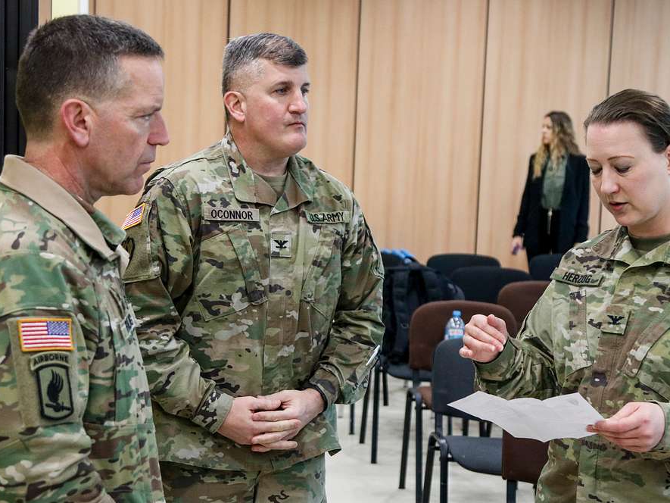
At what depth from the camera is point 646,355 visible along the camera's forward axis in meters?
1.75

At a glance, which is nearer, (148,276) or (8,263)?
(8,263)

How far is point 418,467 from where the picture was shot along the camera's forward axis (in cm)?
405

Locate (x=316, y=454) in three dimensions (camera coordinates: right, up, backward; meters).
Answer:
(-0.05, -0.52, -2.14)

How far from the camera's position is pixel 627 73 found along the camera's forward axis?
334 inches

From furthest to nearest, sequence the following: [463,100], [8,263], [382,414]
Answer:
1. [463,100]
2. [382,414]
3. [8,263]

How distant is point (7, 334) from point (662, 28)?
8605mm

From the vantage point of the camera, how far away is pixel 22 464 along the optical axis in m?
1.14

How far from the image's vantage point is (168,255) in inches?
79.8

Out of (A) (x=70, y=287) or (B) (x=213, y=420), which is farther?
(B) (x=213, y=420)

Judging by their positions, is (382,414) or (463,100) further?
(463,100)

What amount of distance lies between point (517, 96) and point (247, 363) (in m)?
6.91

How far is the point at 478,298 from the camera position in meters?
5.93

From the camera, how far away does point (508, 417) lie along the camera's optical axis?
1.79m

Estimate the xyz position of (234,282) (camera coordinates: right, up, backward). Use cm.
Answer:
(-25, -8, -208)

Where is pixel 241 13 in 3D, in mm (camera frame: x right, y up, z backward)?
(-852, 2162, -7564)

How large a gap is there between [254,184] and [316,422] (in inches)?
25.1

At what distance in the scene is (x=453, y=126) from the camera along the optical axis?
840 cm

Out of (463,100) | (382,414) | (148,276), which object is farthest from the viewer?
(463,100)

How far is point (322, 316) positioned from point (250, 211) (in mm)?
334

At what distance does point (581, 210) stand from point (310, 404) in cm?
572

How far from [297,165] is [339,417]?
3.56 meters

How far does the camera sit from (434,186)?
8443 mm
